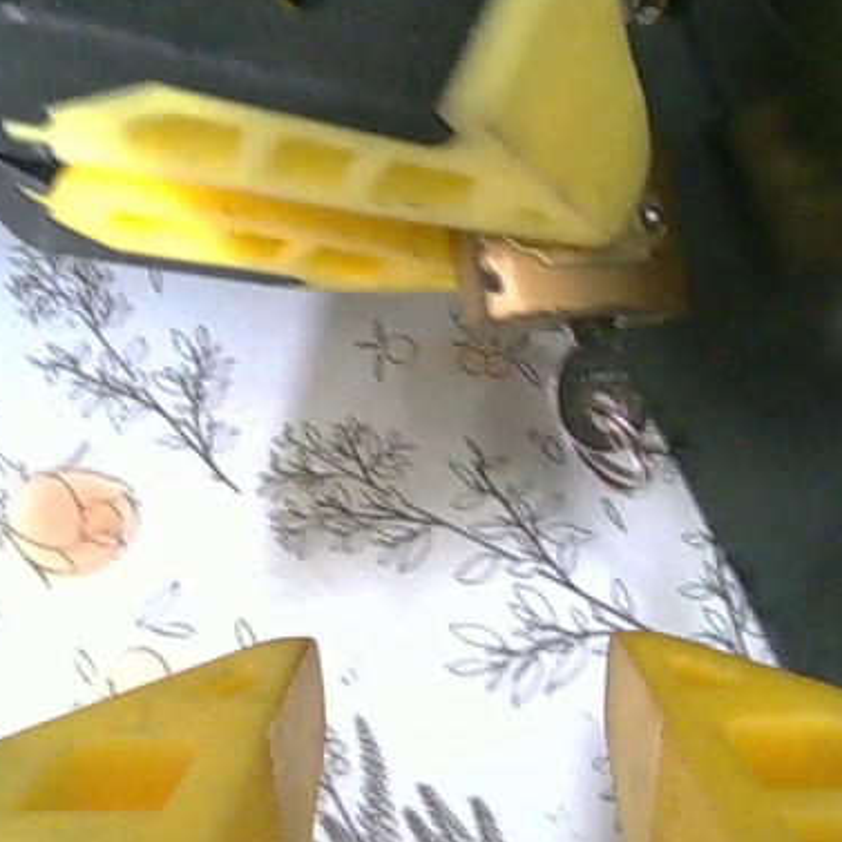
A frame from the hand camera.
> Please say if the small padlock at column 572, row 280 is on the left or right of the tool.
right
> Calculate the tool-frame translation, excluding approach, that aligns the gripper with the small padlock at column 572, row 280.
right by 1.3 centimeters, then up by 3.5 centimeters
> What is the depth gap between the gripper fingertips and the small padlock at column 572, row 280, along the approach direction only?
2.8 centimeters
